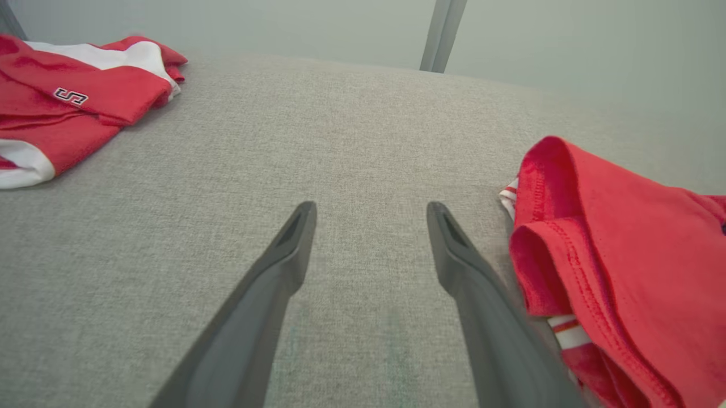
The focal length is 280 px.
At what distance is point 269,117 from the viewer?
0.775ft

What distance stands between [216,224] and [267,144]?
0.250 feet

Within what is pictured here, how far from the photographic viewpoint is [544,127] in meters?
0.286

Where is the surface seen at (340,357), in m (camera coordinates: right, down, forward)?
(-0.010, 0.074, 0.126)

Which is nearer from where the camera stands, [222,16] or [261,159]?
[261,159]

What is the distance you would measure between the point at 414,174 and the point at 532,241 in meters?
0.088

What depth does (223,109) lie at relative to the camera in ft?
0.784

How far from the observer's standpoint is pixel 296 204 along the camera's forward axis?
0.578ft

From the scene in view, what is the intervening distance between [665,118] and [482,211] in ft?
1.361

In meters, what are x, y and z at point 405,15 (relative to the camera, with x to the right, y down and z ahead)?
(0.096, -0.399, 0.606)

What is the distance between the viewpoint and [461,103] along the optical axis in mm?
303

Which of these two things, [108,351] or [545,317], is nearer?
[108,351]

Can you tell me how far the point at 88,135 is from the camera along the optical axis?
18.6 centimetres

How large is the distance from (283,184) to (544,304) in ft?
0.550

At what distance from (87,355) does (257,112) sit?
0.630ft

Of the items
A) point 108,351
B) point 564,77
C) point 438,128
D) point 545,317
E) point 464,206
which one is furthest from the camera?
point 564,77

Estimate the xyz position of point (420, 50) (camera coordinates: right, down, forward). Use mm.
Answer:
(141, -351, 666)

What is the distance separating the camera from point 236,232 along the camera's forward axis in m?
0.159

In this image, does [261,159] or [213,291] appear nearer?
[213,291]

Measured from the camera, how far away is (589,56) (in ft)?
2.272

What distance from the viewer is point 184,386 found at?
5.1 centimetres

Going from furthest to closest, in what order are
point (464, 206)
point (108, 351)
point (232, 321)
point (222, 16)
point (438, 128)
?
1. point (222, 16)
2. point (438, 128)
3. point (464, 206)
4. point (108, 351)
5. point (232, 321)

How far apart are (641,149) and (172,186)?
1.456 feet
